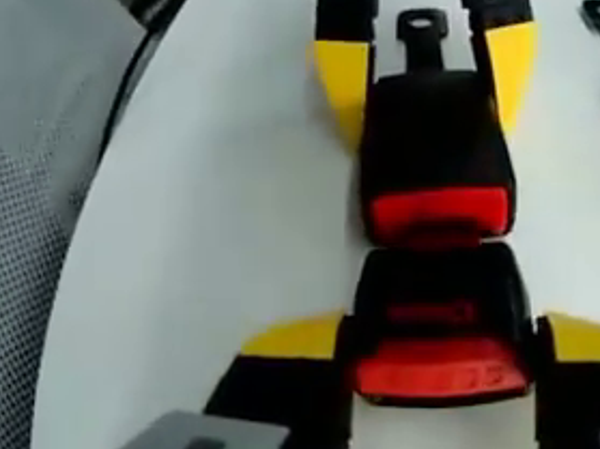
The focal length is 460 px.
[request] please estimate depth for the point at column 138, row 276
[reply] 0.184 m
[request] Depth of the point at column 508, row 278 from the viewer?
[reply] 0.115 m
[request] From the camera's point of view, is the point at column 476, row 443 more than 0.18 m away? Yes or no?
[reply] no
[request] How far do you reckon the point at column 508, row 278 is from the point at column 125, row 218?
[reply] 0.165 m
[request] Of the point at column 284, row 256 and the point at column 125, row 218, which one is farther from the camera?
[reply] the point at column 125, row 218
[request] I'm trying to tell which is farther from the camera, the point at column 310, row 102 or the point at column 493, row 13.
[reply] the point at column 310, row 102
